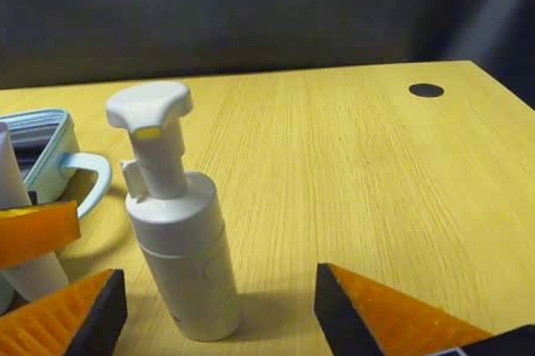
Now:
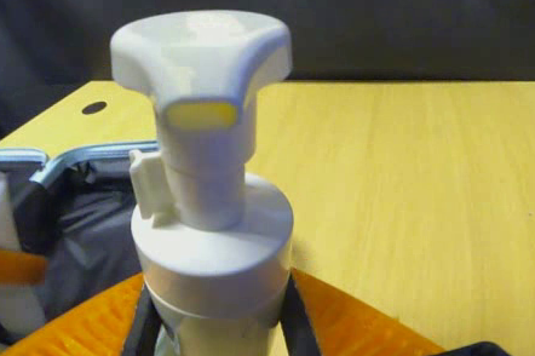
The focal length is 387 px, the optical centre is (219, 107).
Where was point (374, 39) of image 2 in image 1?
[227, 32]
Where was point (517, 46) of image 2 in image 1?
[367, 30]
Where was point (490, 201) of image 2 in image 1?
[327, 153]
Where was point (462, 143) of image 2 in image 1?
[305, 112]
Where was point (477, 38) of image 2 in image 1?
[325, 25]
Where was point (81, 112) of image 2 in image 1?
out of view
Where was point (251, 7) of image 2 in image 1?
[115, 10]
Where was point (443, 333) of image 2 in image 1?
[275, 264]
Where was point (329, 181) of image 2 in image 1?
hidden
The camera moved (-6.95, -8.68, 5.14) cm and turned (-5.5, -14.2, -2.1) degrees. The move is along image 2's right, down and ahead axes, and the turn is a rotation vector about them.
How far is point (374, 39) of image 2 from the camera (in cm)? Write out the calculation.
Match in image 1: (227, 32)
Lens distortion: too large to triangulate
Estimated depth: about 60.0 cm
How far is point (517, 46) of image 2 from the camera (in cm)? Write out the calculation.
Match in image 1: (367, 30)
Lens distortion: too large to triangulate
Estimated depth: about 49.3 cm
